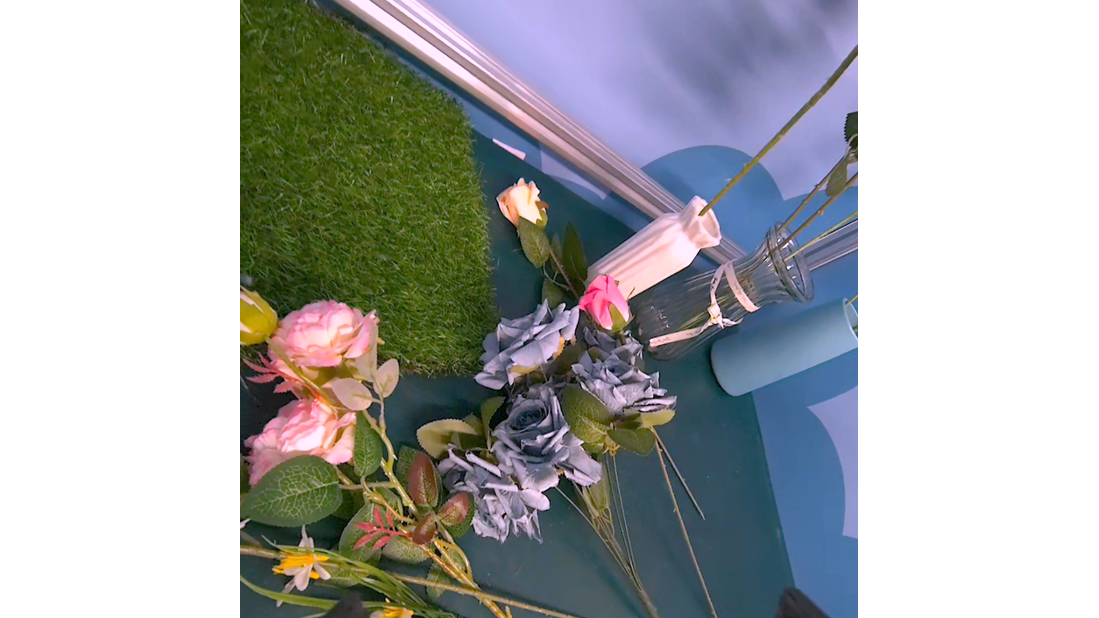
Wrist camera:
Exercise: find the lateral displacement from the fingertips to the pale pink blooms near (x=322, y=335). 0.147m to the left
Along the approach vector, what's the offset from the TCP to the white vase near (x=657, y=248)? 0.385m
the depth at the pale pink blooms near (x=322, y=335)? 0.254m
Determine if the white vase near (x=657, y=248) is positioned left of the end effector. nope
